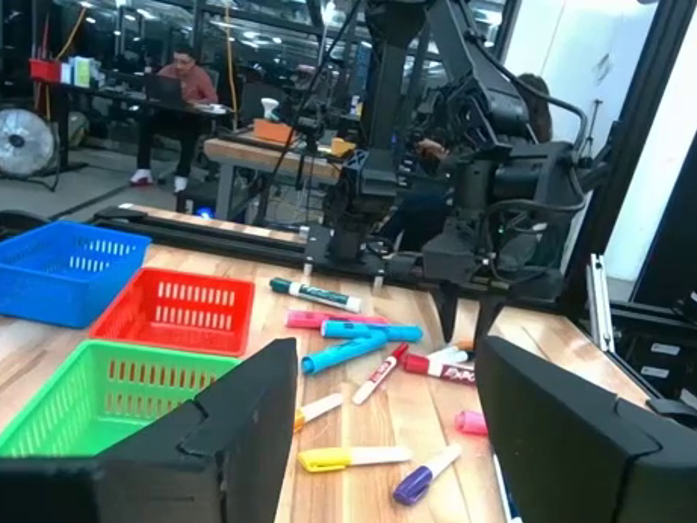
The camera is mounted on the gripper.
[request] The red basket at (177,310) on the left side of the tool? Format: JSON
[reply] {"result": true}
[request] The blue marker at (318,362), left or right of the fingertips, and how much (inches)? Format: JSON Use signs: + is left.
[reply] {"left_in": 1.5}
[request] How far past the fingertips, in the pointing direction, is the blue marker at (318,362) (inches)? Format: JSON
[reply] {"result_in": 12.5}
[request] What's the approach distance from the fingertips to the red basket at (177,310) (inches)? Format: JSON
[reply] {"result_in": 14.3}
